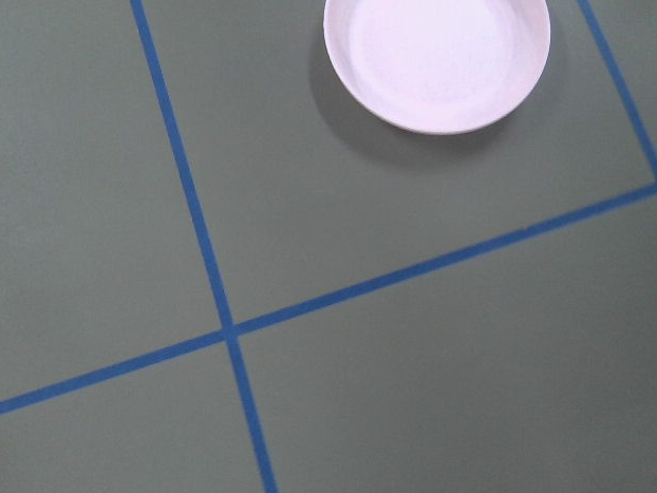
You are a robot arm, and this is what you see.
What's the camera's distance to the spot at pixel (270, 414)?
around 401 mm
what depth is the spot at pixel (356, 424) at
around 400 mm
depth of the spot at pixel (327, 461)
around 395 mm
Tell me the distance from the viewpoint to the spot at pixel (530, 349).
around 412 mm
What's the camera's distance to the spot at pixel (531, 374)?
around 408 mm
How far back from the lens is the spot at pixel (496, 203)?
around 432 mm
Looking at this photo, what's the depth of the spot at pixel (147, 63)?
around 450 mm
